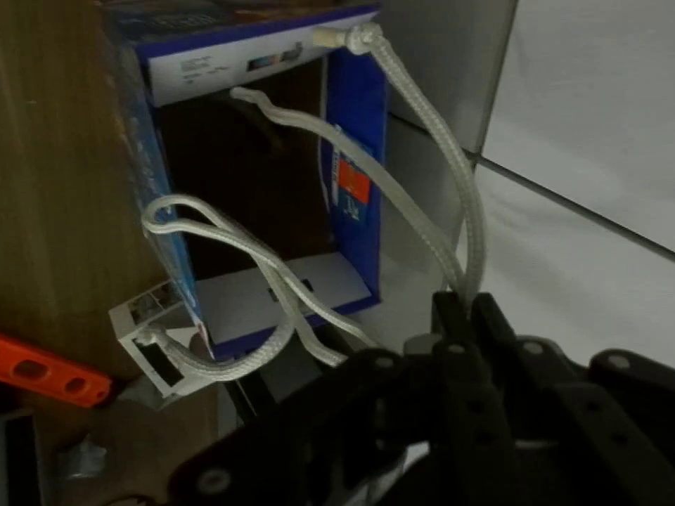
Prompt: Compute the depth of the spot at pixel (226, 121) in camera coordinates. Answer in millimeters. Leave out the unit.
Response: 564

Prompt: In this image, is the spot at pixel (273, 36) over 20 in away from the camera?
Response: No.

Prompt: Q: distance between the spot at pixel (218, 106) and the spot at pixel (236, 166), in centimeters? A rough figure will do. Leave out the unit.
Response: 7

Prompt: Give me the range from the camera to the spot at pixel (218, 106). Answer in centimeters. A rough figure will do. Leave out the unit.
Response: 55

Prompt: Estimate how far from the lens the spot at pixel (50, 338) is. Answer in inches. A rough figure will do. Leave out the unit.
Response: 23

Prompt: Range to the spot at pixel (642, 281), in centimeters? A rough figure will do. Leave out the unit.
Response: 34

